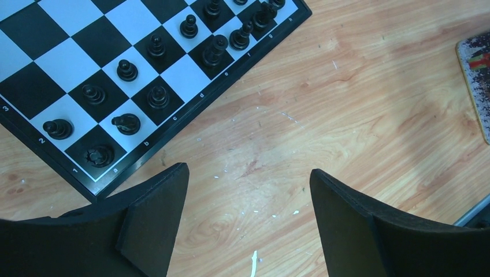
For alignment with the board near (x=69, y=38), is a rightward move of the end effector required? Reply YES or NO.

NO

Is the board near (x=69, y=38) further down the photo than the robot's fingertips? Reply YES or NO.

NO.

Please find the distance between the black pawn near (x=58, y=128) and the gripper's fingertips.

5.8 in away.

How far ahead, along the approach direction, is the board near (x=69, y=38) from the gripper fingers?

4.0 in ahead.

